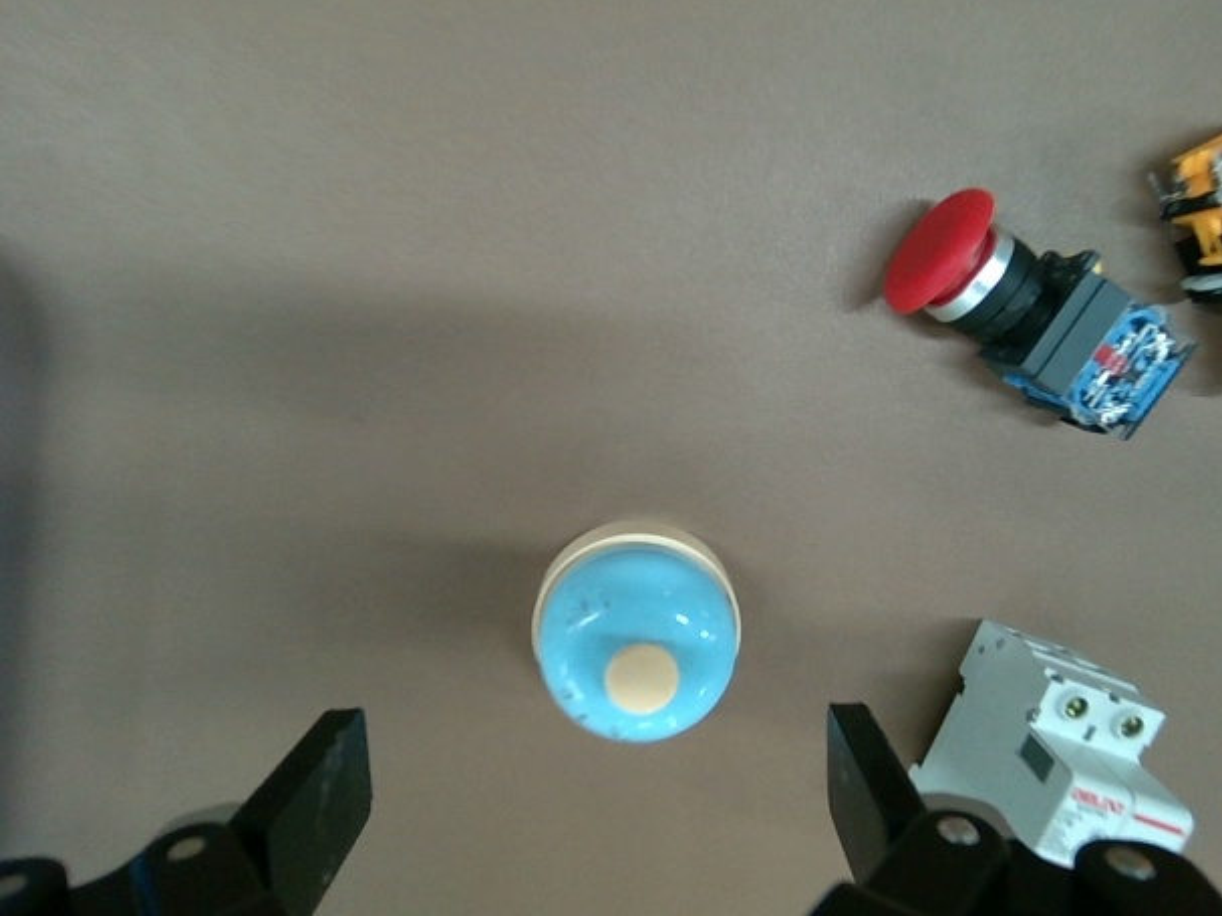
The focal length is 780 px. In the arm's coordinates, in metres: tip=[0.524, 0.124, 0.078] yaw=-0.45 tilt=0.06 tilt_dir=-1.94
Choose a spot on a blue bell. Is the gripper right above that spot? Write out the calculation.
Blue bell: pixel (639, 637)
Going straight down, the gripper lands at: (606, 622)
Offset right in the image ≈ 0.009 m
Offset up in the image ≈ -0.005 m
Image right, in the arm's axes = (cos(yaw), sin(yaw)) = (cos(-0.45), sin(-0.45)) = (0.900, -0.435)
Image up, in the arm's axes = (-sin(yaw), cos(yaw)) = (0.435, 0.900)
Move = offset right × image right + offset up × image up = 0.009 × (0.900, -0.435) + (-0.005) × (0.435, 0.900) = (0.006, -0.008) m
Target = tip + move = (0.524, 0.124) + (0.006, -0.008) = (0.530, 0.116) m
Length of the move = √(0.006² + (-0.008)²) = 0.010 m
Lined up (within 0.02 m)? 0.010 < 0.02, so yes
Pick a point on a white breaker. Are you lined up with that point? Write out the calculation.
White breaker: pixel (1057, 745)
Going straight down, the gripper lands at: (606, 622)
Offset right in the image ≈ 0.122 m
Offset up in the image ≈ -0.034 m
Image right, in the arm's axes = (cos(yaw), sin(yaw)) = (cos(-0.45), sin(-0.45)) = (0.900, -0.435)
Image up, in the arm's axes = (-sin(yaw), cos(yaw)) = (0.435, 0.900)
Move = offset right × image right + offset up × image up = 0.122 × (0.900, -0.435) + (-0.034) × (0.435, 0.900) = (0.095, -0.084) m
Target = tip + move = (0.524, 0.124) + (0.095, -0.084) = (0.619, 0.040) m
Length of the move = √(0.095² + (-0.084)²) = 0.127 m
Lined up (within 0.02 m)? 0.127 ≥ 0.02, so no
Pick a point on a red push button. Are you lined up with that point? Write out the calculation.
Red push button: pixel (1027, 302)
Going straight down, the gripper lands at: (606, 622)
Offset right in the image ≈ 0.113 m
Offset up in the image ≈ 0.085 m
Image right, in the arm's axes = (cos(yaw), sin(yaw)) = (cos(-0.45), sin(-0.45)) = (0.900, -0.435)
Image up, in the arm's axes = (-sin(yaw), cos(yaw)) = (0.435, 0.900)
Move = offset right × image right + offset up × image up = 0.113 × (0.900, -0.435) + 0.085 × (0.435, 0.900) = (0.139, 0.027) m
Target = tip + move = (0.524, 0.124) + (0.139, 0.027) = (0.663, 0.151) m
Length of the move = √(0.139² + 0.027²) = 0.142 m
Lined up (within 0.02 m)? 0.142 ≥ 0.02, so no
